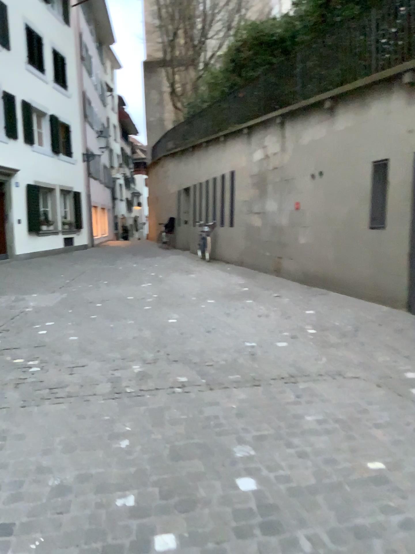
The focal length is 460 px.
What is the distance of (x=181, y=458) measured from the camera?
253 centimetres

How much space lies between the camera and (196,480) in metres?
2.31

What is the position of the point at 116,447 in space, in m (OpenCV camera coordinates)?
(-0.53, 1.05, 2.70)

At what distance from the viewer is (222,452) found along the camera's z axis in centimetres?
258

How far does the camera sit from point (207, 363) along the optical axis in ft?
13.9

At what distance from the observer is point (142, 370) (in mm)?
4141

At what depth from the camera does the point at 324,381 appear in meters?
3.62

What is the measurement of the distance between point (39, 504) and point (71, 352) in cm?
269

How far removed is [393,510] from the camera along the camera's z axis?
2.01m

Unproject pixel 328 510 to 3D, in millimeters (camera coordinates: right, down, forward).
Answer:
(542, 1065, 2031)

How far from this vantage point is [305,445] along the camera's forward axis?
8.52 ft

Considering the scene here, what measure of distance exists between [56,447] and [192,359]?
1813 mm

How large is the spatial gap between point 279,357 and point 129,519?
8.27 ft

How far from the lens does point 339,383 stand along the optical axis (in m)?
3.55

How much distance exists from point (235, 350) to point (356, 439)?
2.05 meters

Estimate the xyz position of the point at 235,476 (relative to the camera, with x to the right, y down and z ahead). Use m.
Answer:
(0.15, 1.05, 2.33)

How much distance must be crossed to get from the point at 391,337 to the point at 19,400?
11.9 ft
